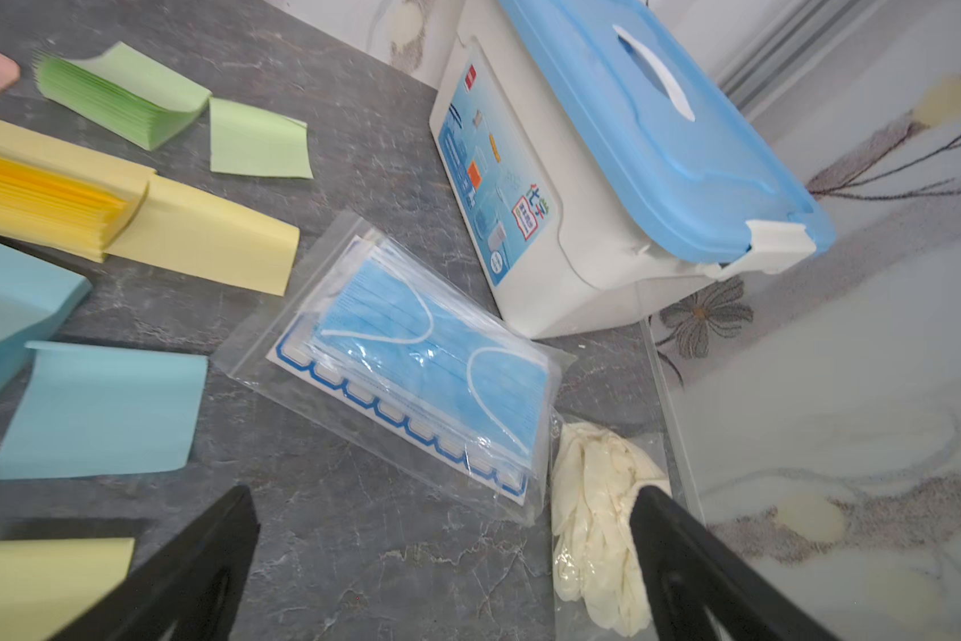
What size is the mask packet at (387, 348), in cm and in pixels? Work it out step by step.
Physical size ≈ 23.4 cm
Edge pixels: (287, 292), (550, 441)
Size in the image = √((550 − 287)² + (441 − 292)²) = 302 px
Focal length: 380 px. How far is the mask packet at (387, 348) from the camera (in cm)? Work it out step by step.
Distance from the camera = focal length × physical size ÷ size in the image = 380 × 23.4 ÷ 302 = 29.4 cm
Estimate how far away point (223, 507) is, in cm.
8.5
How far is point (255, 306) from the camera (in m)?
0.28
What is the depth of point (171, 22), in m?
0.41
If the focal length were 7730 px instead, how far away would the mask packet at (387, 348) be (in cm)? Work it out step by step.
Distance from the camera = focal length × physical size ÷ size in the image = 7730 × 23.4 ÷ 302 = 598.9 cm
